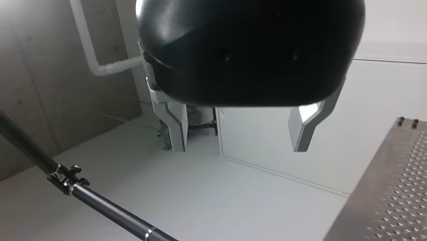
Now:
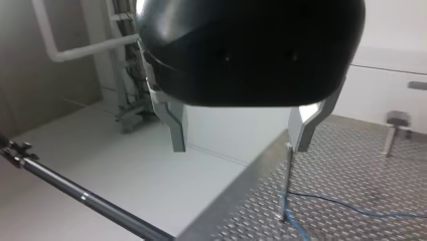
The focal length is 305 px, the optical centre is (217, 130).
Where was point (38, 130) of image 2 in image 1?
[80, 146]
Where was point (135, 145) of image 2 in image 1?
[178, 160]
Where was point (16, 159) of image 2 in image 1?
[64, 184]
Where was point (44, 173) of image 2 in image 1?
[97, 202]
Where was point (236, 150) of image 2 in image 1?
[289, 163]
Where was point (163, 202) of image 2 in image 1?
[214, 223]
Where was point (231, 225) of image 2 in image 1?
out of view
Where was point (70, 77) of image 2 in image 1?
[111, 93]
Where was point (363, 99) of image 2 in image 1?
out of view
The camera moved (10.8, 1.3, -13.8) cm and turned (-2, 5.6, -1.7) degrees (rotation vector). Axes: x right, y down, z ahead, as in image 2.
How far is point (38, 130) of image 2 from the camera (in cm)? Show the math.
In image 1: (80, 146)
Lens distortion: small
With the camera's turn undone = (80, 146) rotated by (2, -5.6, 1.7) degrees = (42, 131)
Parallax in x = 42 - 38 = 4 px, too small to triangulate
Depth by eye: about 235.5 cm
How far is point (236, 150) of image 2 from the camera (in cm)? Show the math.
In image 1: (289, 163)
Lens distortion: small
With the camera's turn undone = (289, 163) rotated by (2, -5.6, 1.7) degrees = (257, 153)
Parallax in x = 257 - 236 = 21 px
Pixels from centre = 257 - 217 = 40 px
Depth = (focal length * move right - pixels from centre * move ahead) / parallax = (305 * 10.8 - 40 * (-13.8)) / 21 = (3294 - (-552)) / 21 = 3846 / 21 = 183.1 cm
